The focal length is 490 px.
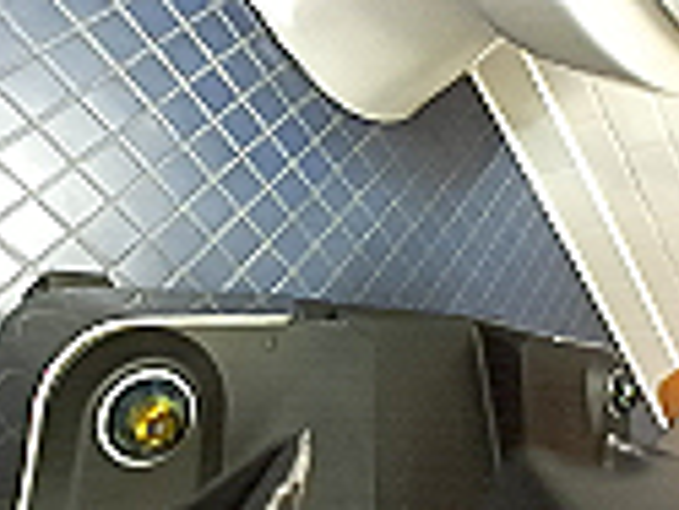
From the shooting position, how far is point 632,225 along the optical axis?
0.93m

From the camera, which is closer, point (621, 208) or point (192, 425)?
point (192, 425)

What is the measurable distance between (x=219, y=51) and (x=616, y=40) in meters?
0.46

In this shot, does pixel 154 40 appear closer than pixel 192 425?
No

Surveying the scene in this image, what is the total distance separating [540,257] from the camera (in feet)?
3.27

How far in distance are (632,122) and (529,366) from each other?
541mm

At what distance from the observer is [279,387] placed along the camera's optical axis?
345 mm

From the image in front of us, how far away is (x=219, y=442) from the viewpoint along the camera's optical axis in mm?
310

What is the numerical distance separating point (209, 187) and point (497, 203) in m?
0.56

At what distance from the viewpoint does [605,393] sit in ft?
1.90

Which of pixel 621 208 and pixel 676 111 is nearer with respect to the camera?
pixel 676 111

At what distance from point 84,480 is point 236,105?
19.25 inches

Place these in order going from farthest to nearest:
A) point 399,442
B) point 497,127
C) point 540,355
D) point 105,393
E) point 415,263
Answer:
1. point 497,127
2. point 415,263
3. point 540,355
4. point 399,442
5. point 105,393

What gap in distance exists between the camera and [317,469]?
1.124 ft

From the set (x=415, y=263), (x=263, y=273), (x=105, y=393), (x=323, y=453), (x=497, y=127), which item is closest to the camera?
(x=105, y=393)

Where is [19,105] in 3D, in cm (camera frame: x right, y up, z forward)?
(-32.4, 15.1, 50.9)

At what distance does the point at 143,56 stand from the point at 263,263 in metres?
0.28

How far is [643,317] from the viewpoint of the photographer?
1.07 meters

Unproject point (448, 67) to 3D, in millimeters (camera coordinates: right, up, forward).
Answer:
(139, 240, 621)

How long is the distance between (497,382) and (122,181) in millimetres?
473

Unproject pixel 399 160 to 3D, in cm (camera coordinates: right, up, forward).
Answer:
(9.7, 15.4, 79.0)

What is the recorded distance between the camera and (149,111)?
57.9 centimetres

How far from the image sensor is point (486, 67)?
2.950 feet
